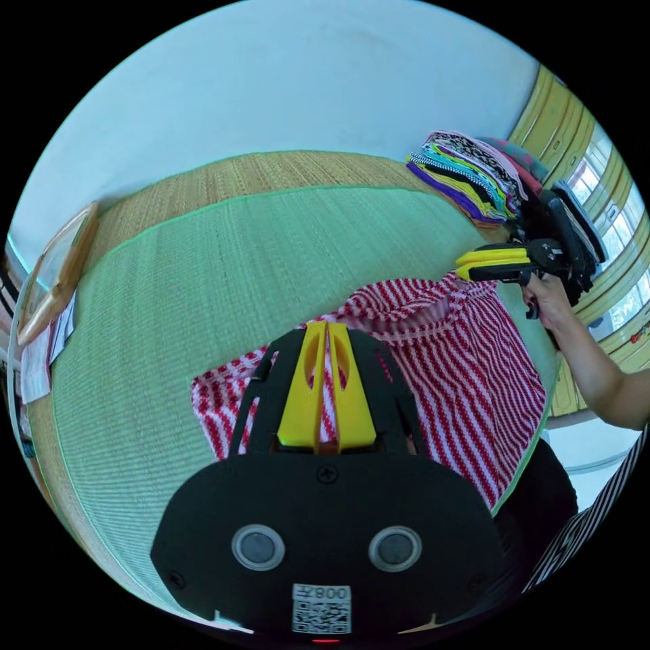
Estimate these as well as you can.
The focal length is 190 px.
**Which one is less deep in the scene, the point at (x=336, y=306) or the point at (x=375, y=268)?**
The closer one is the point at (x=336, y=306).

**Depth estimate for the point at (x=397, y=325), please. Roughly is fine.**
Its depth is about 28 cm.

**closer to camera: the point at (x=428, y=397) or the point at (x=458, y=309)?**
I'd say the point at (x=428, y=397).

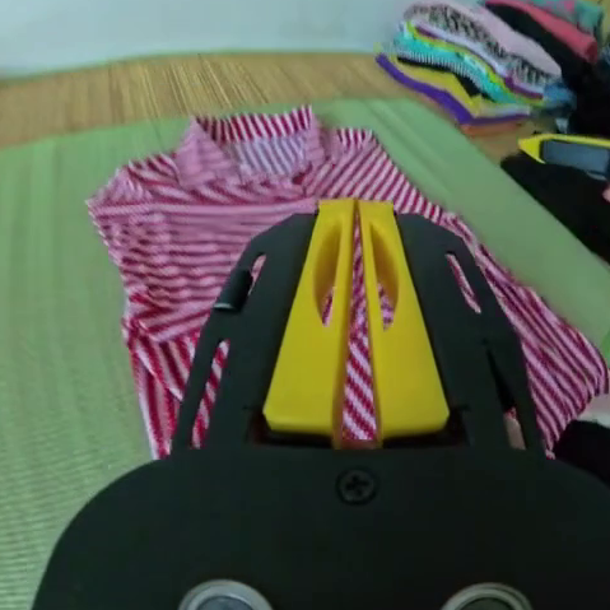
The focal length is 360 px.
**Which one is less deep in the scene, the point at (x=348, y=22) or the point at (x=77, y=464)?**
The closer one is the point at (x=77, y=464).

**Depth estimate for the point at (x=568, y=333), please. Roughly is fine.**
Its depth is about 51 cm.

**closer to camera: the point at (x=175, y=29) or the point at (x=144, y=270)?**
I'd say the point at (x=144, y=270).

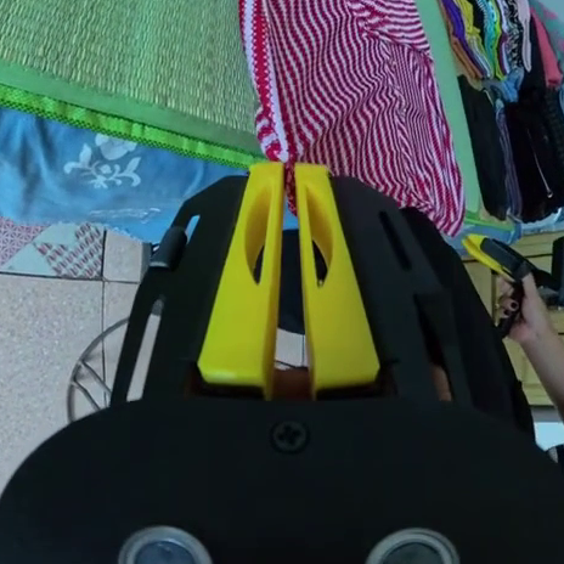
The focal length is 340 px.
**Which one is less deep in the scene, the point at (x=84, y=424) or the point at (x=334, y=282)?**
The closer one is the point at (x=84, y=424).

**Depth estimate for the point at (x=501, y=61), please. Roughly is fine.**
Its depth is about 94 cm.

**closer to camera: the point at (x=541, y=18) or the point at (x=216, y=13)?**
I'd say the point at (x=216, y=13).

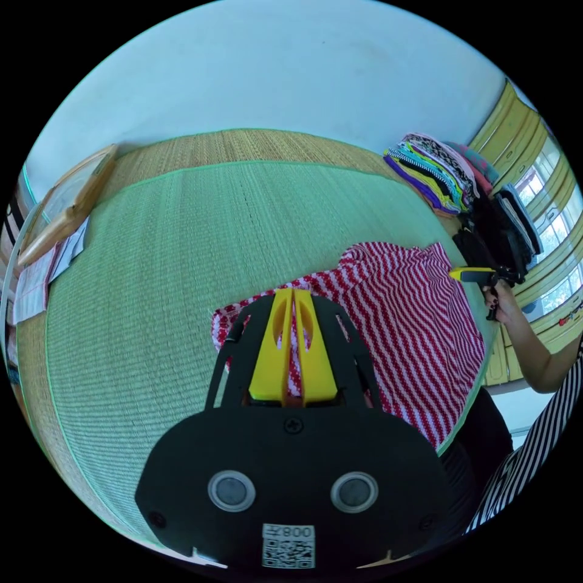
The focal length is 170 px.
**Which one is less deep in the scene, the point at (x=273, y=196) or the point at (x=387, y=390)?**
The closer one is the point at (x=387, y=390).

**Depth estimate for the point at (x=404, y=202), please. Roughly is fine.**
Its depth is about 51 cm.

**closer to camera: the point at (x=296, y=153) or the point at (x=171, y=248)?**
I'd say the point at (x=171, y=248).

